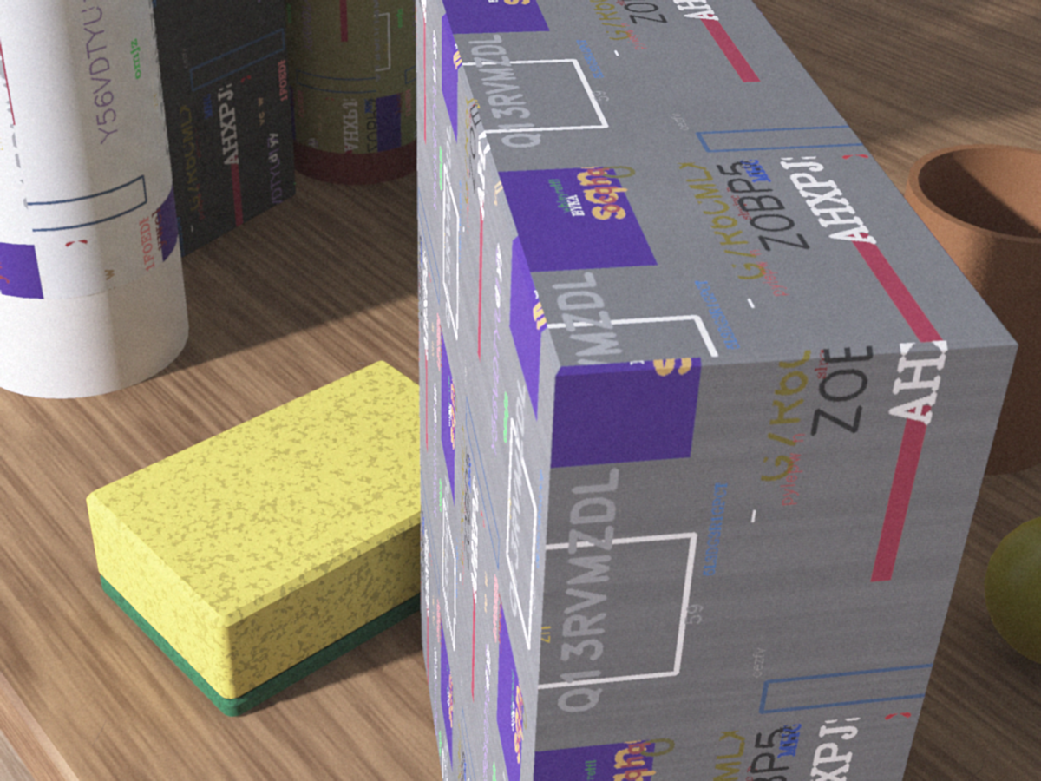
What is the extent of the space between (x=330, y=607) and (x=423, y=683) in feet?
0.111

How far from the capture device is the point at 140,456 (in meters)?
0.492

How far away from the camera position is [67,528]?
1.515 ft

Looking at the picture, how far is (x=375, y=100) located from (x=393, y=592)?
0.273 metres

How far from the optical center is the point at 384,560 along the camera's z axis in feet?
1.358

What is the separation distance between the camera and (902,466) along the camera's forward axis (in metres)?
0.199

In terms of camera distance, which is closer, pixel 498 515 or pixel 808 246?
pixel 808 246

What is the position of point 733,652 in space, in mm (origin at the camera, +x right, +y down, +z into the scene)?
(30, 37, 214)

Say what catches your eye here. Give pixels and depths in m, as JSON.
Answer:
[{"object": "sponge", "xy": [273, 538], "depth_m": 0.407}]

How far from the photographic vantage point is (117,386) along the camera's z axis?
1.708ft

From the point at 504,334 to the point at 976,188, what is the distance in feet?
1.087

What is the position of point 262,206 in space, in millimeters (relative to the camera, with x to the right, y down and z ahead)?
(-107, -76, 625)

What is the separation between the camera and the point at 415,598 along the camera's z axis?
0.433m

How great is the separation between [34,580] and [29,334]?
0.097 meters

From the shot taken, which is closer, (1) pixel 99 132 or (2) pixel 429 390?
(2) pixel 429 390

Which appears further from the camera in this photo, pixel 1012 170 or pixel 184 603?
pixel 1012 170

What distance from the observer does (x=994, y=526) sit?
477mm

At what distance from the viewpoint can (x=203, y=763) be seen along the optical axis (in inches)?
15.31
